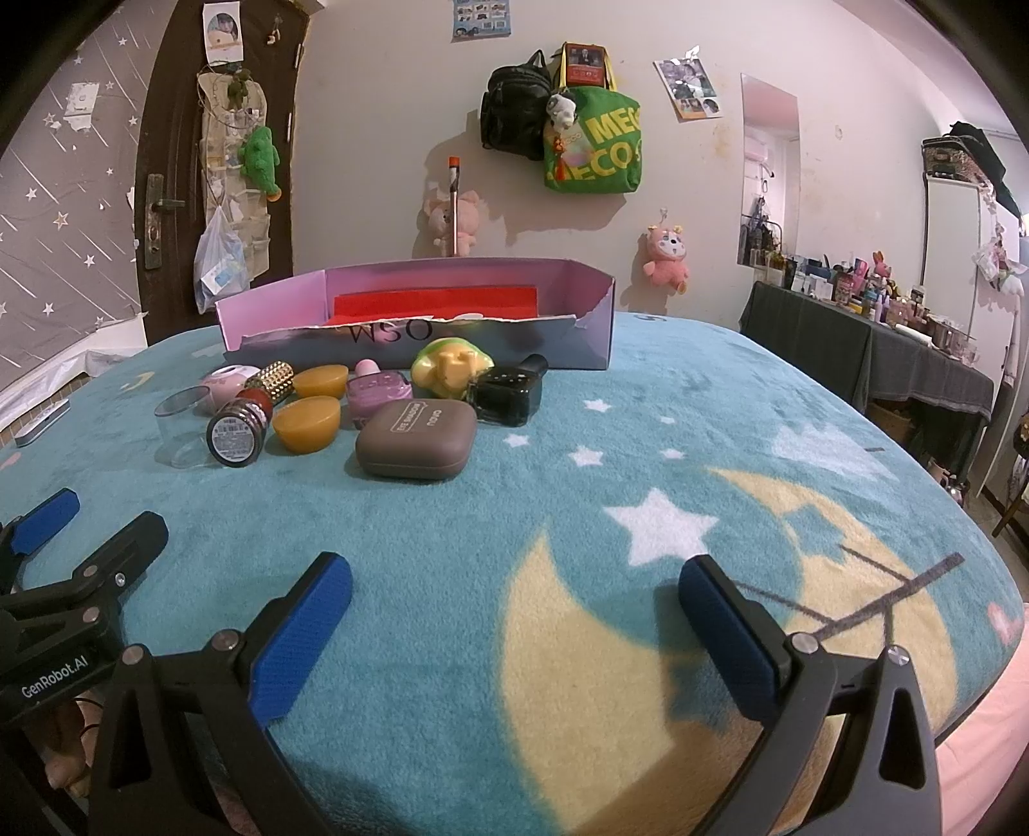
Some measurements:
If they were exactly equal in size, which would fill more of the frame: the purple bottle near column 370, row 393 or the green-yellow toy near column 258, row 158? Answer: The purple bottle.
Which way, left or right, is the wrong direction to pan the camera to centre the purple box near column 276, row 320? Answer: Right.
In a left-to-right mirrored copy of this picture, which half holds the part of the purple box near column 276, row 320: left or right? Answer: Right.
